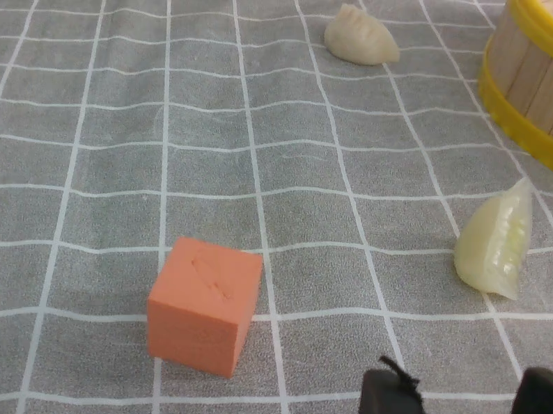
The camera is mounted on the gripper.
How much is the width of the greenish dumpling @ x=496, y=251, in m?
0.029 m
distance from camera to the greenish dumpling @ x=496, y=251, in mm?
The camera is 275 mm from the greenish dumpling @ x=496, y=251.
